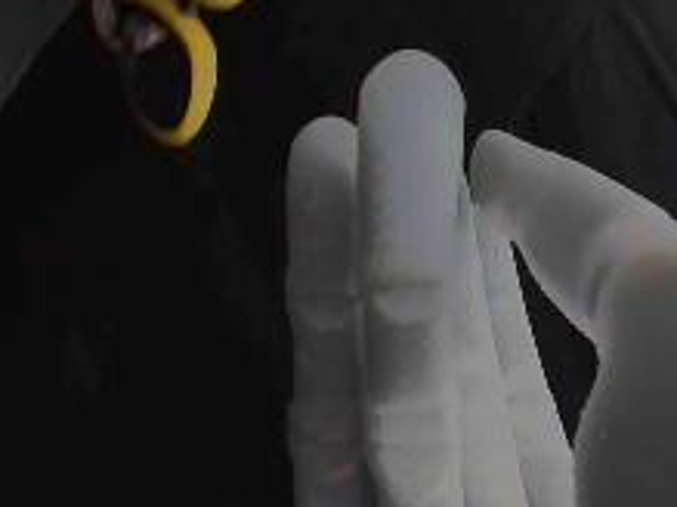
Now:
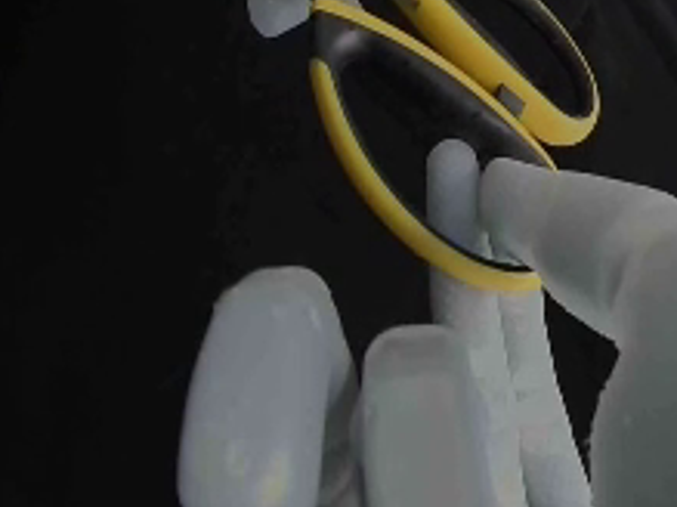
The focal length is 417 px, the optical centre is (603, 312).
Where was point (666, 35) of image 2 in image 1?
[644, 50]
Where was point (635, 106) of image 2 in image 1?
[622, 96]
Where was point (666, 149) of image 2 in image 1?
[645, 131]
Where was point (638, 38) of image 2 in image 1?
[624, 49]
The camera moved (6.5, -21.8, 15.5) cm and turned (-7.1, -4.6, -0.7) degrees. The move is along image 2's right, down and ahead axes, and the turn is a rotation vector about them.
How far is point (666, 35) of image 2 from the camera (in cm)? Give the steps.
Same point in image 1: (644, 50)
Lens distortion: too large to triangulate
Depth by eye ~ 73.1 cm
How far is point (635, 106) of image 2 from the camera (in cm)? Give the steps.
Same point in image 1: (622, 96)
Lens distortion: too large to triangulate
Depth by eye ~ 67.6 cm
